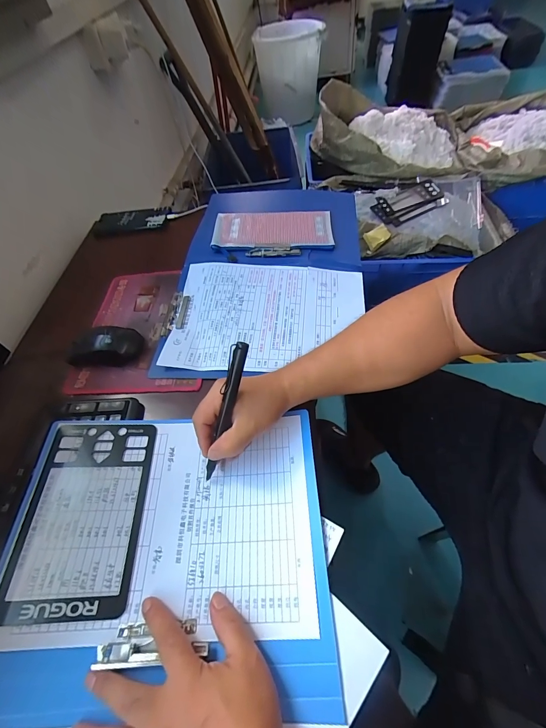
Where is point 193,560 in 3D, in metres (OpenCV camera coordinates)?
(-0.080, 0.197, 0.323)

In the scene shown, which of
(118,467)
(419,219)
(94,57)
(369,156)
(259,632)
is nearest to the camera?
(259,632)

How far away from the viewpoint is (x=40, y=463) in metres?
0.370

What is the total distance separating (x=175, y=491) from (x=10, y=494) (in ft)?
0.604

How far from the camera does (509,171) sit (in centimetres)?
118.4

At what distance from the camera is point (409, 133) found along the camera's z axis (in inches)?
48.73

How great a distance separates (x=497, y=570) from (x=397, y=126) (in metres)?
1.471

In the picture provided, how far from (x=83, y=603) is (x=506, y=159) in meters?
1.684

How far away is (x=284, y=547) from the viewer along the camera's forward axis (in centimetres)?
32.1

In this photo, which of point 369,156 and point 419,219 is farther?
point 369,156

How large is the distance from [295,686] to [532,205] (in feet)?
5.211

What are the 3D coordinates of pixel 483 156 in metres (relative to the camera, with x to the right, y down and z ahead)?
(0.783, -0.771, 1.200)

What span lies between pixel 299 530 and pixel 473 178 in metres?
1.334

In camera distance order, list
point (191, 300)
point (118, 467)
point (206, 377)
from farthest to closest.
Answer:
point (191, 300) → point (206, 377) → point (118, 467)

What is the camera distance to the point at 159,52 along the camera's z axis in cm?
111.0

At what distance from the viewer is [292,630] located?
0.928 feet

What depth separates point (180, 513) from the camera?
1.141 ft

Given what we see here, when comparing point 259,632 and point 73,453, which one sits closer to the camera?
point 259,632

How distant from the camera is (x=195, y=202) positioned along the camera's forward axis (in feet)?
3.552

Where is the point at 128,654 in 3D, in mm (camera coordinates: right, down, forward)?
(-124, 250, 277)

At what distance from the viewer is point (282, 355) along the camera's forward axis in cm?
45.2

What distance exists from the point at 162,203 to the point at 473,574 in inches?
53.63

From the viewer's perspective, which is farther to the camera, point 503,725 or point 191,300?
point 191,300
